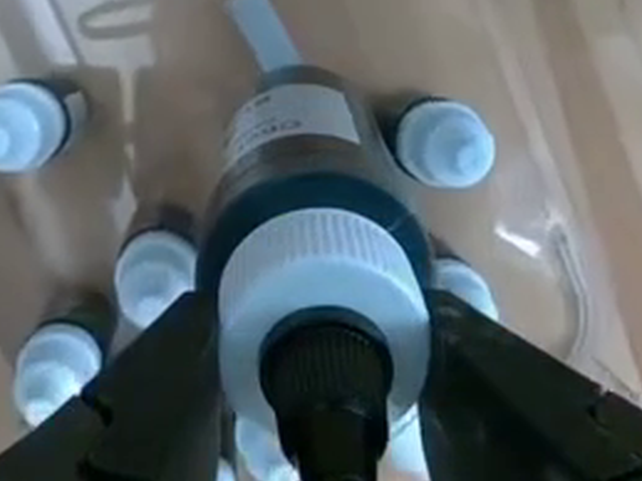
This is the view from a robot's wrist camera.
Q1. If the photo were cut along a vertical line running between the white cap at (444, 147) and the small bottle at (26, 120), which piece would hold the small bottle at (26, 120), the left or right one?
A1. Left.

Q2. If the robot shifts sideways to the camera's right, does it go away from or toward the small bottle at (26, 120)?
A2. Away from.

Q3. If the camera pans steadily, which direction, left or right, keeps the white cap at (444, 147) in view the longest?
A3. Right.

